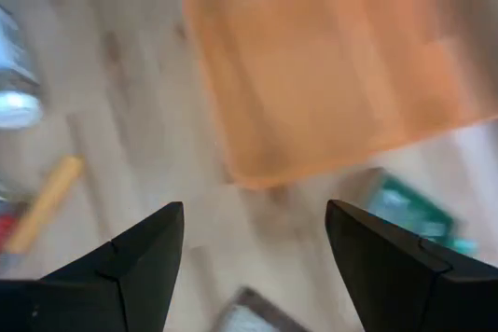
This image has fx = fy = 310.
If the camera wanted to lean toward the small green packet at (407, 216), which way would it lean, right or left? Right
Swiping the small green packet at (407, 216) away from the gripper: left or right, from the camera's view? Right
